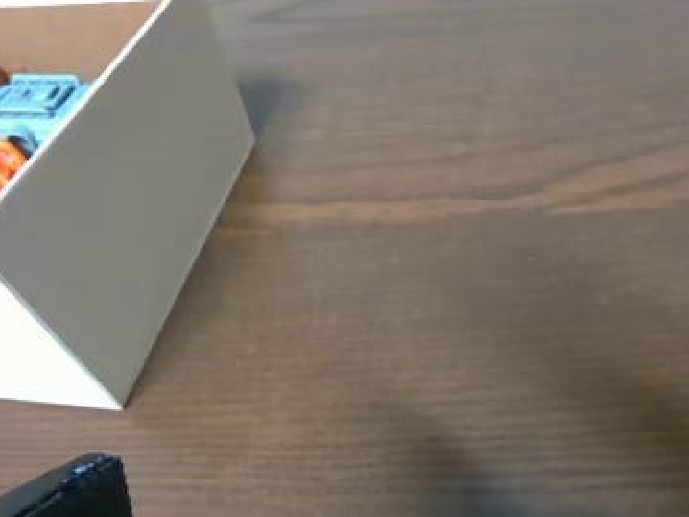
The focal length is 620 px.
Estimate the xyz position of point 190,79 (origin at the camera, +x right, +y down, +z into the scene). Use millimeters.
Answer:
(-74, -87, 318)

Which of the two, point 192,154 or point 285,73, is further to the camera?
point 285,73

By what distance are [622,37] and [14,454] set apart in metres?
0.412

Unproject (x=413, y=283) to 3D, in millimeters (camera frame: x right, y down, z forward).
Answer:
(33, 12, 288)

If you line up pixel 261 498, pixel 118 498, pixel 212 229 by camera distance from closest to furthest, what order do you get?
pixel 118 498
pixel 261 498
pixel 212 229

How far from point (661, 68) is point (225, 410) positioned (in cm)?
32.1

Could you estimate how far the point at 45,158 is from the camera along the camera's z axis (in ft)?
0.744

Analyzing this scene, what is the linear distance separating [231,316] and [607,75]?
10.49 inches

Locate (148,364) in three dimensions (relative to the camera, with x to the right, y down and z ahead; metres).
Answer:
(-0.086, 0.047, 0.285)

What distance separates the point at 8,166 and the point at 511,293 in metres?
0.231

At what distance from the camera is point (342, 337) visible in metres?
0.275

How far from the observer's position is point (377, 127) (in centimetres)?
37.6

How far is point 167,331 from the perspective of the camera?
0.974 feet

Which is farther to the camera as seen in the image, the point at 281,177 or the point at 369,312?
the point at 281,177

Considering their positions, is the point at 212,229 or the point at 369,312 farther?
the point at 212,229

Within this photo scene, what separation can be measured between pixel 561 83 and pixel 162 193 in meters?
0.242

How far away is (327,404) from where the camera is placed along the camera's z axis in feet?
0.828

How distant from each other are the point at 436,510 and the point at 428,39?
13.05 inches

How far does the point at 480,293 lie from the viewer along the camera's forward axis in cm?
27.6

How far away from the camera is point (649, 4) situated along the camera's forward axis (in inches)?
16.54

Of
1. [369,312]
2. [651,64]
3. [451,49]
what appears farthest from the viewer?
[451,49]

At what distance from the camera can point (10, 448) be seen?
10.60 inches

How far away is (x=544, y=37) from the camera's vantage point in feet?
1.360
